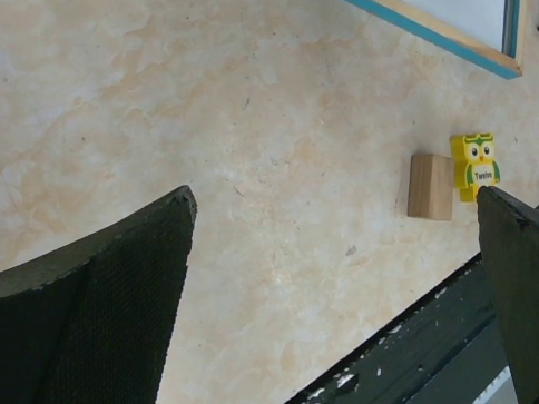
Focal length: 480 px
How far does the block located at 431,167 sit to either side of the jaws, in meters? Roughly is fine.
0.09m to the right, roughly.
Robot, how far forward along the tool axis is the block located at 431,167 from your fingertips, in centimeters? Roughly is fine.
About 19cm.
